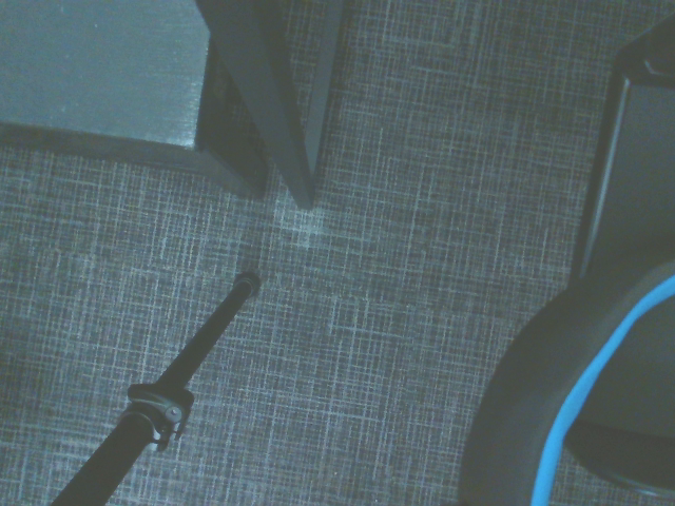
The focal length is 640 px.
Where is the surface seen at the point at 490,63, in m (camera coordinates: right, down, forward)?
(0.188, -0.234, 0.788)

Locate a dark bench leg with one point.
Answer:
(270, 95)

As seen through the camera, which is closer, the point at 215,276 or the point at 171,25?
the point at 171,25

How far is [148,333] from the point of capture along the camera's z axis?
80.4 centimetres

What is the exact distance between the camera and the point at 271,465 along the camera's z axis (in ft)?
2.649

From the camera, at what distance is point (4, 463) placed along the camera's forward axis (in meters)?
0.803

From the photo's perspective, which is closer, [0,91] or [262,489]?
[0,91]

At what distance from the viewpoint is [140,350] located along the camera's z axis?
802 mm

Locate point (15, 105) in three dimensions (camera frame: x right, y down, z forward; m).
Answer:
(-0.203, -0.094, 0.407)

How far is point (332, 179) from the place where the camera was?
2.645 feet

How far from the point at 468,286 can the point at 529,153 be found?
18.0 cm

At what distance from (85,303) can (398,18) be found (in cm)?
52.8

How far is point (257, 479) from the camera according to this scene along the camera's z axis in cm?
80.8

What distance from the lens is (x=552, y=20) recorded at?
2.566 ft

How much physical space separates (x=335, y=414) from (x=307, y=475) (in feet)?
0.277

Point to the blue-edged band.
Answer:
[518, 395]

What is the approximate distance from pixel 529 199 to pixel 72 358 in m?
0.605

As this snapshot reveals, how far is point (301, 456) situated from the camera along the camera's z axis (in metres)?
0.807
